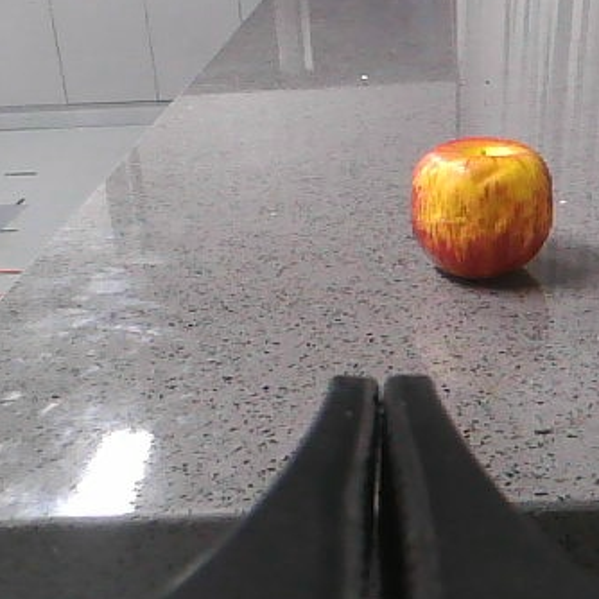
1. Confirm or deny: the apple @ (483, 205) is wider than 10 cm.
no
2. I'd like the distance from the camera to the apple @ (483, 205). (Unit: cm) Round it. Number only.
42
